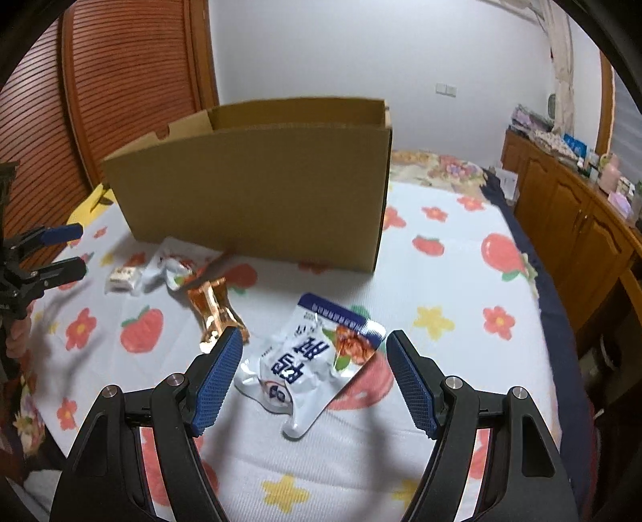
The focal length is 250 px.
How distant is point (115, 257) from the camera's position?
251 mm

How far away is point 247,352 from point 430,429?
0.131 m

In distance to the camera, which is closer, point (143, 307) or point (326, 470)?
point (326, 470)

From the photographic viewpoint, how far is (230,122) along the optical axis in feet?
1.171

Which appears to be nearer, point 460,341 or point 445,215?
point 460,341

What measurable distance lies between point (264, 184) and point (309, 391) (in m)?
0.142

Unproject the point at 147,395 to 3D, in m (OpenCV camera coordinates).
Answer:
(-0.055, 0.043, 0.059)

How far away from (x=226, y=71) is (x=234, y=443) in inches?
97.50

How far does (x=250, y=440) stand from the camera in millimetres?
116

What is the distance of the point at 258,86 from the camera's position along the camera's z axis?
1.687 m

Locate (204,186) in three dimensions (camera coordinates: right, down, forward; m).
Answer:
(-0.091, -0.066, 0.184)

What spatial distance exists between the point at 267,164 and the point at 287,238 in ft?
0.221

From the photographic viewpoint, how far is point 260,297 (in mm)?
198

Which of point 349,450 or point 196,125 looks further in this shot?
point 196,125

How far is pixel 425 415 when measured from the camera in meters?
0.067

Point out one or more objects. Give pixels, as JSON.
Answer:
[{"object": "wooden slatted door", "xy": [133, 80]}, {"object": "wooden cabinet", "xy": [578, 224]}]

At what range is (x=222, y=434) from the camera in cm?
11.8

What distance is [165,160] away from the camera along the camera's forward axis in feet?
0.558
